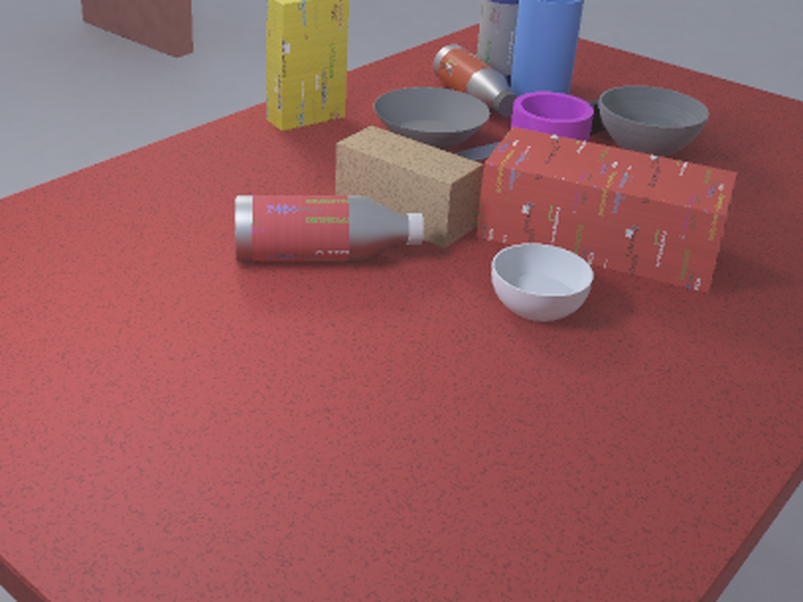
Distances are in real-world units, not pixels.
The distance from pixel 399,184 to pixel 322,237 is 11.5 centimetres.
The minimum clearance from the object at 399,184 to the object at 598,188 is 0.6 centimetres.
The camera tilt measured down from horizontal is 33 deg.
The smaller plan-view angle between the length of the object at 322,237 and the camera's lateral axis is 6 deg.
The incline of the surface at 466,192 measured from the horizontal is 90 deg.
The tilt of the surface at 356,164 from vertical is 0 deg.
